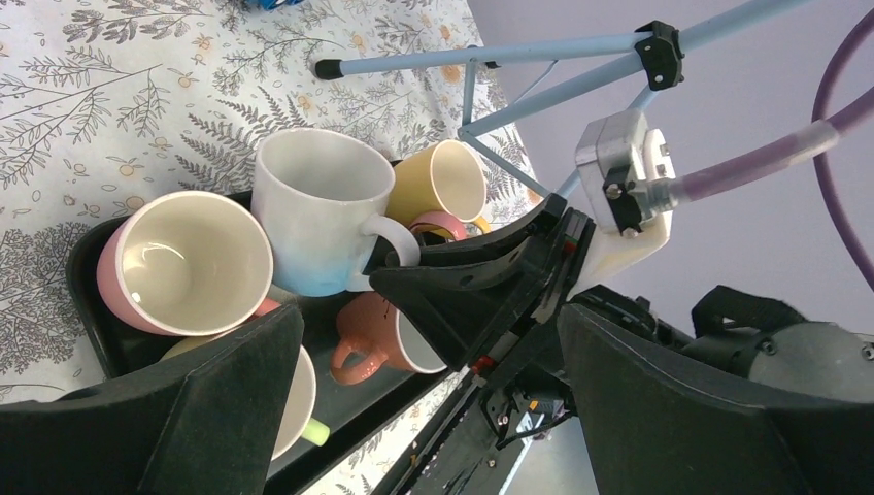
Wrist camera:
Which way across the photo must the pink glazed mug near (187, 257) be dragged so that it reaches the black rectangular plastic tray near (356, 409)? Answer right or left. right
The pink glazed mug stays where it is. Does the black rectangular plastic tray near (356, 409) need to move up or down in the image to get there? up
